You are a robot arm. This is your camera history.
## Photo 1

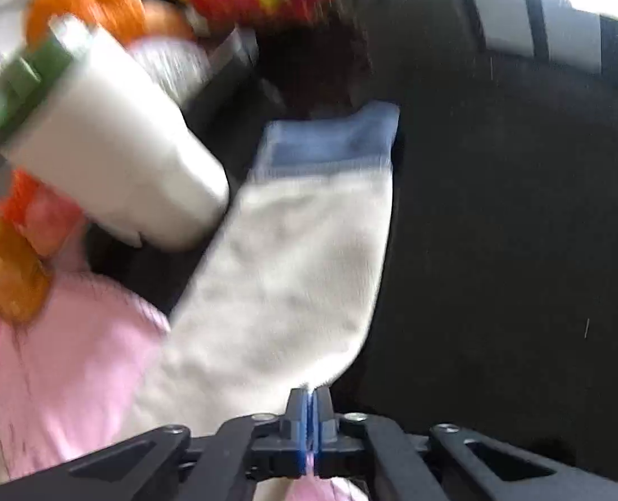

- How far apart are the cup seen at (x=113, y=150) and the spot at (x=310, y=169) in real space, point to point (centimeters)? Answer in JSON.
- {"result_cm": 10.5}
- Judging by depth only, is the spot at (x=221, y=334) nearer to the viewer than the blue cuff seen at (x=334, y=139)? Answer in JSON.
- {"result": true}
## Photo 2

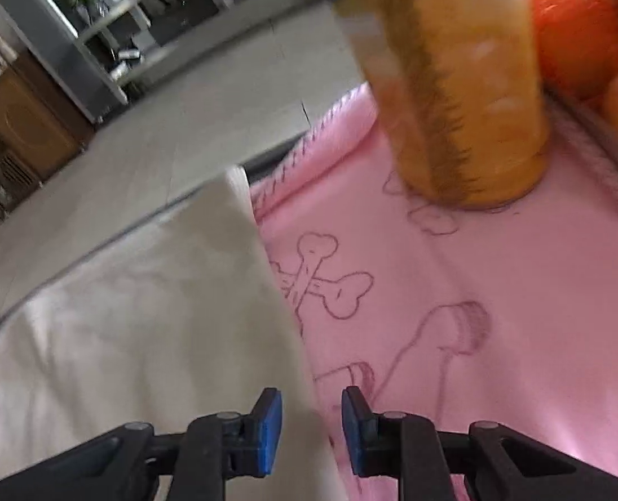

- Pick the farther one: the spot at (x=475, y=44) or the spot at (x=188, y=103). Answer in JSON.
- {"result": "spot at (x=188, y=103)"}
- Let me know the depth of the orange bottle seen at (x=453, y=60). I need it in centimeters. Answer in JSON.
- {"result_cm": 13.2}
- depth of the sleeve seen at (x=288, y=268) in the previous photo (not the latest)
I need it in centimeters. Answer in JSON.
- {"result_cm": 19.9}
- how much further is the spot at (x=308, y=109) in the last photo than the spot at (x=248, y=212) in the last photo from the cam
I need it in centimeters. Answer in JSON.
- {"result_cm": 86.7}
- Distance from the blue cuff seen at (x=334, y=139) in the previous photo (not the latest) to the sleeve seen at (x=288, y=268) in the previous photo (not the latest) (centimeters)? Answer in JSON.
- {"result_cm": 7.9}
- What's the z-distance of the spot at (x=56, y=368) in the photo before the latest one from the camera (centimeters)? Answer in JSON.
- {"result_cm": 26.8}
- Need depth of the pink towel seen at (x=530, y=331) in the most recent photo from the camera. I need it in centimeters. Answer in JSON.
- {"result_cm": 14.4}
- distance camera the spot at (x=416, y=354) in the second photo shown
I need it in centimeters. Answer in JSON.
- {"result_cm": 16.0}
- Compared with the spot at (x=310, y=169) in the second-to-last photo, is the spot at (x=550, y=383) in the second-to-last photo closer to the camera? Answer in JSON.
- {"result": true}
